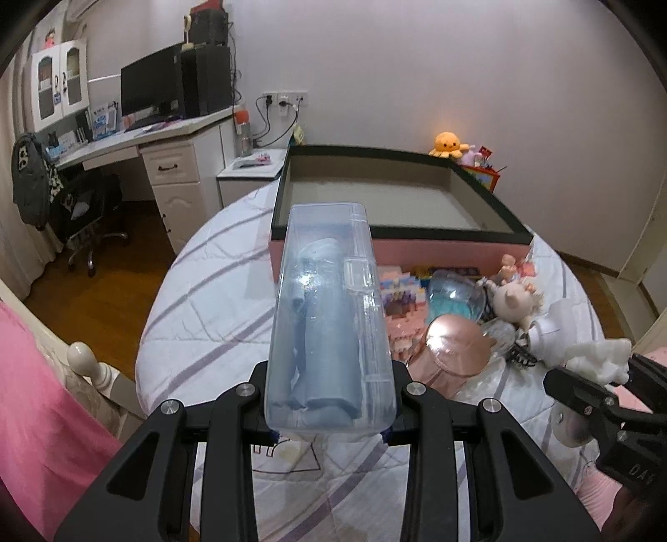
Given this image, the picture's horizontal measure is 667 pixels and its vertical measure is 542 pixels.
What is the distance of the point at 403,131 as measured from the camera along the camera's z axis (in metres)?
1.183

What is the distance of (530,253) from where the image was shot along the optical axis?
0.955ft

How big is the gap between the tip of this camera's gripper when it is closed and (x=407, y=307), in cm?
7.7

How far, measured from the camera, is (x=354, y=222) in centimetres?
9.1

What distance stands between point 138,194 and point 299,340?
225.5cm

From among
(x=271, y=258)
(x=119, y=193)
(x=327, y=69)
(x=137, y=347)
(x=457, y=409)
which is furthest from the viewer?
(x=119, y=193)

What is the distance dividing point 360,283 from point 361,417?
3.9cm

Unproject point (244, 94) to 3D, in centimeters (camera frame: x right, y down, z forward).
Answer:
(-45.8, -99.3, 110.9)

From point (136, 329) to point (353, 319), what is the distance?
1.269 meters

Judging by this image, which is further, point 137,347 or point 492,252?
point 137,347

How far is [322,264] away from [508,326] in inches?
7.20

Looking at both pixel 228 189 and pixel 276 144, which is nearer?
pixel 228 189

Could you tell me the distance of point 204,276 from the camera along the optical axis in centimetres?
22.6

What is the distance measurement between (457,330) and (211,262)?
22.6cm

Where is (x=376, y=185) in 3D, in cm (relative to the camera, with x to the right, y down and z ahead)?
(7.7, -14.1, 38.5)

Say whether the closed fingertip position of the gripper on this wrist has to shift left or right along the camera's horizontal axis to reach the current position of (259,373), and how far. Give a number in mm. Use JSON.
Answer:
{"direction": "left", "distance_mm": 24}

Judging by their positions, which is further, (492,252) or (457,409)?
(492,252)

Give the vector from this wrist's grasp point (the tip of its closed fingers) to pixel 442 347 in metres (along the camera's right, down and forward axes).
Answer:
(0.066, 0.007, 0.003)

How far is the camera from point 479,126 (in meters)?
1.070

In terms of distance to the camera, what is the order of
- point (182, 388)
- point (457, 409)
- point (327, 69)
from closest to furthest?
point (457, 409), point (182, 388), point (327, 69)

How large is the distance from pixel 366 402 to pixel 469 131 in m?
1.541

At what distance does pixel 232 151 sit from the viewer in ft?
3.868

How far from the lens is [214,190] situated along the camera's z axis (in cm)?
109.4

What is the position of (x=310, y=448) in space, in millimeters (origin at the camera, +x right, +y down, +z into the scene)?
(-10, 104, 128)

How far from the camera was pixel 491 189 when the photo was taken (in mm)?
1112

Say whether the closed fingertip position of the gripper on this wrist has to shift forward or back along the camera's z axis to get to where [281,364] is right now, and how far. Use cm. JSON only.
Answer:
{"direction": "back", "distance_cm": 6.3}

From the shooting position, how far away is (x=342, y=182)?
381 millimetres
